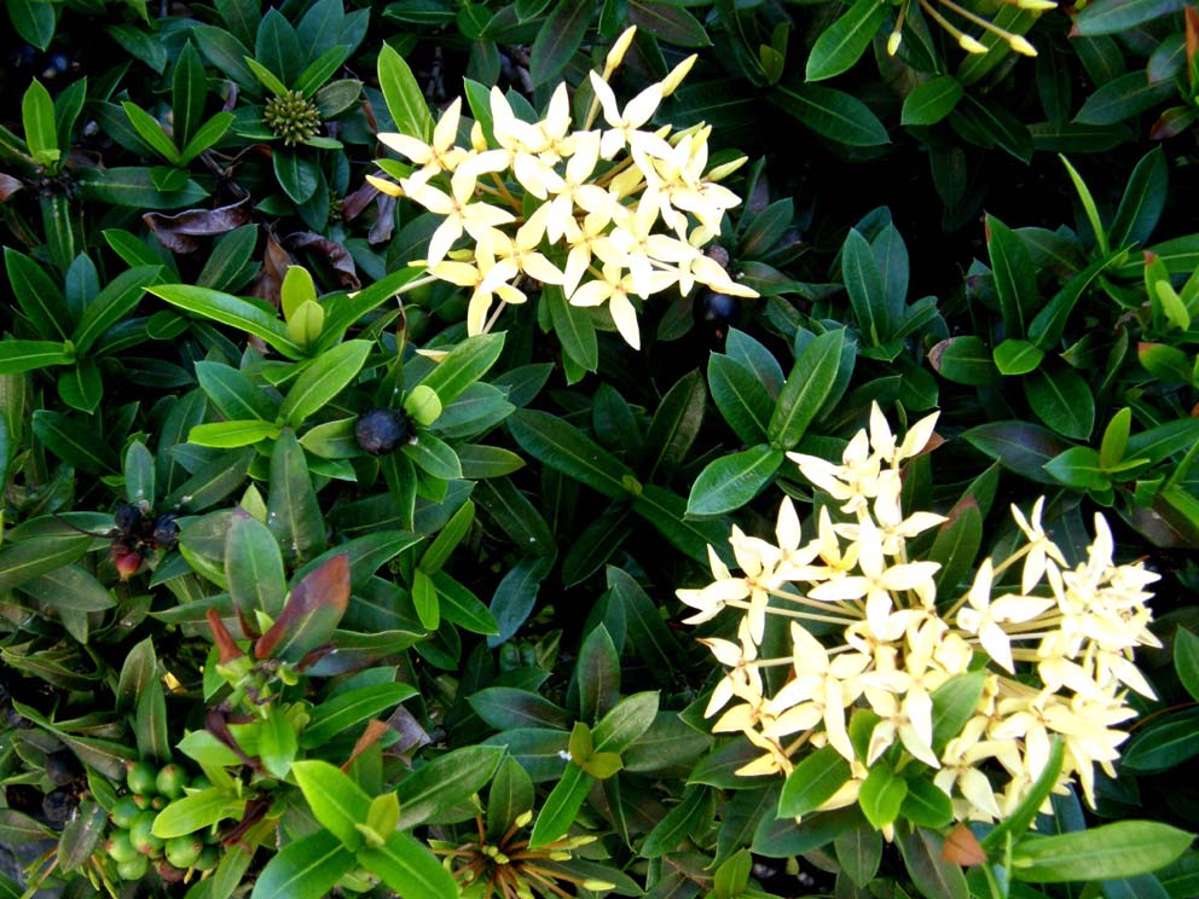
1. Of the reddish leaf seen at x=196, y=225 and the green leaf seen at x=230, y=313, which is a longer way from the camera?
reddish leaf
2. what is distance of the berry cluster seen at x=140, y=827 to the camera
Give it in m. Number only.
0.398
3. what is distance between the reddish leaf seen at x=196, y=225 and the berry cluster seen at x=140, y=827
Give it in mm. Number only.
189
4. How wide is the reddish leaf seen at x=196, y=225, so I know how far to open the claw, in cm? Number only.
1.2
